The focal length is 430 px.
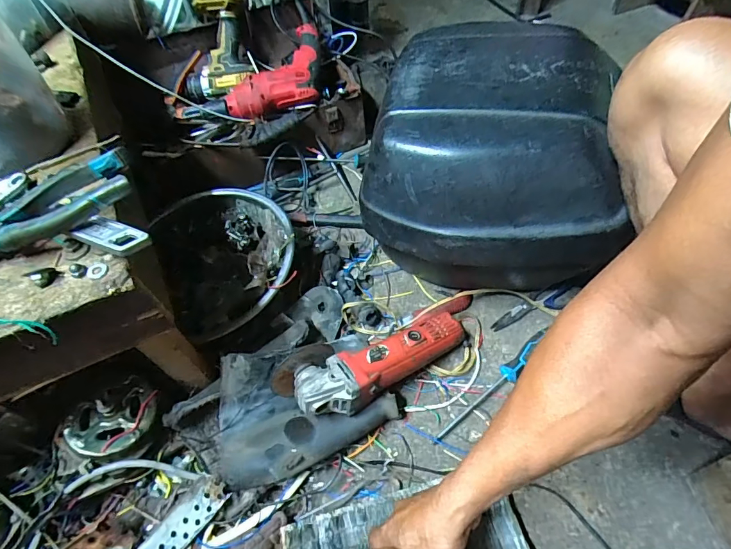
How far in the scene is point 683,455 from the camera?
56.8 cm

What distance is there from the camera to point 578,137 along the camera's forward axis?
491 millimetres

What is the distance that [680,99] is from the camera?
0.382 metres

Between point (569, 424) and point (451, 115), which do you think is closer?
point (569, 424)

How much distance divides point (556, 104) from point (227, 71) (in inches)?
25.16

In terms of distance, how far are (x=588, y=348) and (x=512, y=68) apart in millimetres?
399

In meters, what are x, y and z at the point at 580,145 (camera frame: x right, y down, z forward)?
(0.248, -0.148, 0.490)

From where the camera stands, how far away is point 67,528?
553 millimetres

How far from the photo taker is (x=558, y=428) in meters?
0.335

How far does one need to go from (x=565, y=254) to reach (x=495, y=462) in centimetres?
30.7

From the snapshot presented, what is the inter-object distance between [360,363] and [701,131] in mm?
434

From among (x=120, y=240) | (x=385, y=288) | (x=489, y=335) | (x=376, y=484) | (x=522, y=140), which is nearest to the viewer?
(x=120, y=240)

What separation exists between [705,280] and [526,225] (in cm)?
28.1

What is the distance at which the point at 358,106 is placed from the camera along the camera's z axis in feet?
2.959

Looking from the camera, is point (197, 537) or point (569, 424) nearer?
point (569, 424)

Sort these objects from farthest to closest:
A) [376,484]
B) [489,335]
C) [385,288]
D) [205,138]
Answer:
[205,138], [385,288], [489,335], [376,484]

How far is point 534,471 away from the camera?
360mm

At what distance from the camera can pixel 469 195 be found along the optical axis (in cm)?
52.4

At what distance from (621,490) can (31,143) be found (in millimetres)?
814

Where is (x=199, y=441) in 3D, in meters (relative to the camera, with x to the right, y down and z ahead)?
(-0.225, 0.226, 0.576)

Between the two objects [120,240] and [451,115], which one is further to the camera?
[451,115]

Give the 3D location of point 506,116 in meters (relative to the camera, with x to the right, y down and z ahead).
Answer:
(0.171, -0.191, 0.514)

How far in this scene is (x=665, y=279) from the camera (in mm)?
277
